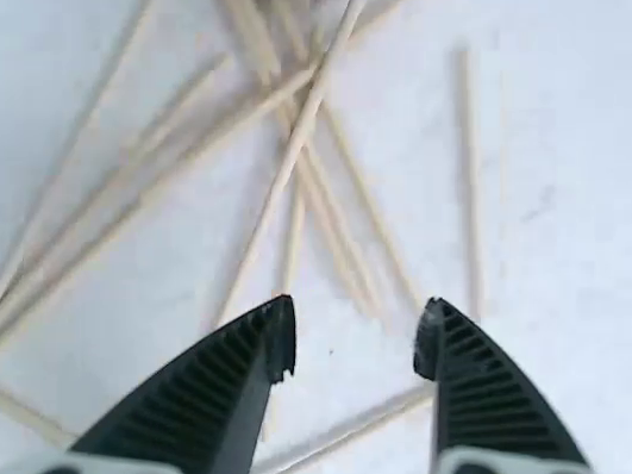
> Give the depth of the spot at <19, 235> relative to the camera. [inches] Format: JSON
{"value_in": 9.0}
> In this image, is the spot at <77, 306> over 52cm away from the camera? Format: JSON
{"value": false}
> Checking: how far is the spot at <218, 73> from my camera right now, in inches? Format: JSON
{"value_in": 9.0}
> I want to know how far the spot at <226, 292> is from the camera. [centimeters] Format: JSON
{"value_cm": 24.3}
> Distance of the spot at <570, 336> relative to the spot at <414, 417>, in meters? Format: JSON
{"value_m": 0.085}
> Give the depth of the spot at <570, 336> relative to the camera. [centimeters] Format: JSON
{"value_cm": 26.2}
